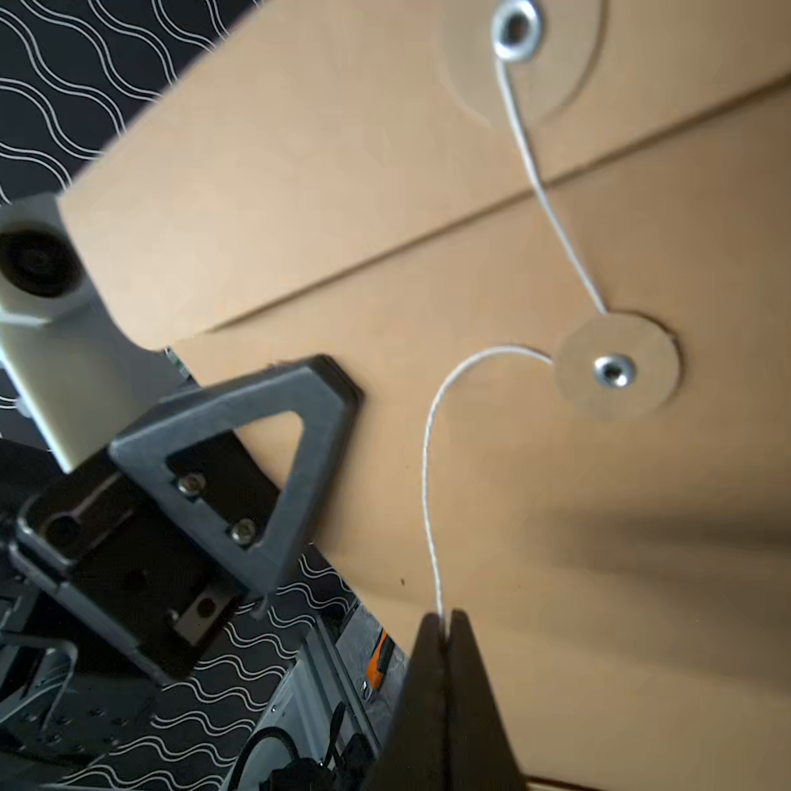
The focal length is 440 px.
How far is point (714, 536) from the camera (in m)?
0.09
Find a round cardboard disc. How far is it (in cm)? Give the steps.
Location: (619, 341)
Edge pixels: (554, 366), (680, 366)
Size in pixels = 680 - 554 = 126 px
Real size ≈ 2.2 cm
Depth = focal length · real size / size in pixels = 440 · 2.2 / 126 = 7.7 cm
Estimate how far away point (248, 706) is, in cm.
68.0
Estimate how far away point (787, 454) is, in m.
0.08
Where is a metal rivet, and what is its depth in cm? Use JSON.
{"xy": [509, 51], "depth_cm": 5.9}
